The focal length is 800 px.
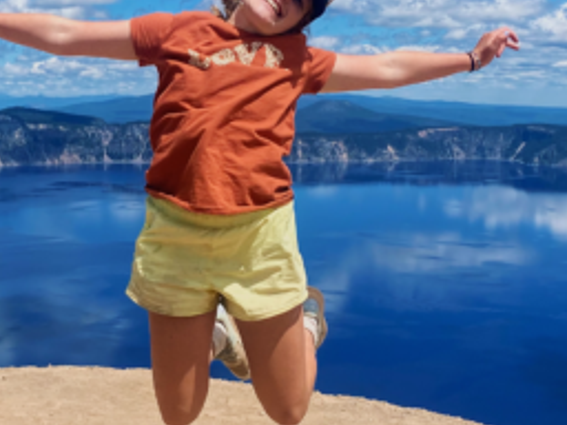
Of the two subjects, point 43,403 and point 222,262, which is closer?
point 222,262

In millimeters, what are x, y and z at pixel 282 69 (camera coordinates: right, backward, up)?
(-15, -5281, 935)

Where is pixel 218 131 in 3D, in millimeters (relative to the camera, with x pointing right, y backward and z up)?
(-409, -4977, 503)

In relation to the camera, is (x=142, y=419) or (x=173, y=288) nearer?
(x=173, y=288)

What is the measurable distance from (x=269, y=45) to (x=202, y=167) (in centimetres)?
101

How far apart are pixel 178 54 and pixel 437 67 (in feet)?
6.42

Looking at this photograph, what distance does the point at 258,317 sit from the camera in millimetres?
5217

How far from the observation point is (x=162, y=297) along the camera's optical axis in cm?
522

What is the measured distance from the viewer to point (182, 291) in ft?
17.1

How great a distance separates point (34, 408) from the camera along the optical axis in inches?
498

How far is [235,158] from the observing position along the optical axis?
5.00 m

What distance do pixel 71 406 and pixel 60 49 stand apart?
29.6 ft

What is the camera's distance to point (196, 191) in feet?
16.2

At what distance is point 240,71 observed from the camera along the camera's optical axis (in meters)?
5.12

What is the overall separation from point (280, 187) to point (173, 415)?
5.94ft

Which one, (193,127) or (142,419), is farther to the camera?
(142,419)

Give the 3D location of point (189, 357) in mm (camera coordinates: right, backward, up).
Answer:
(-641, -5441, -974)

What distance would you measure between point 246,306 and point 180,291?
1.44 ft

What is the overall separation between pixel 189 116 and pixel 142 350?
76.8m

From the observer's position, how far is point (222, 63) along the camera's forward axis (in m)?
5.15

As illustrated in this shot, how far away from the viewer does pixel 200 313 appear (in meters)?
5.30
